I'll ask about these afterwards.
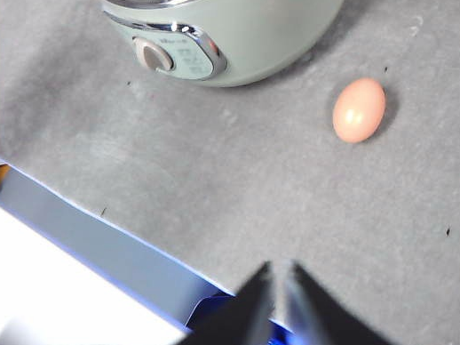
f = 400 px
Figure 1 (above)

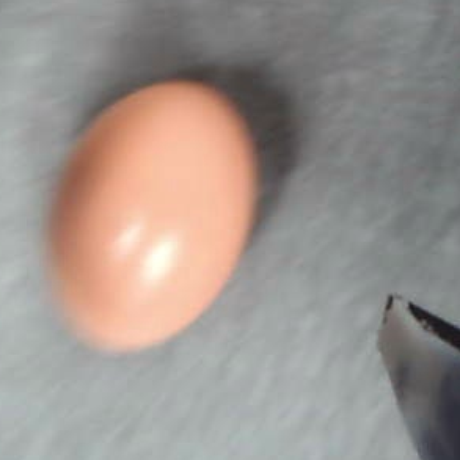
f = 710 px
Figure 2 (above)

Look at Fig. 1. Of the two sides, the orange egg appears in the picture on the right.
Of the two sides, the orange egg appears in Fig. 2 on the left.
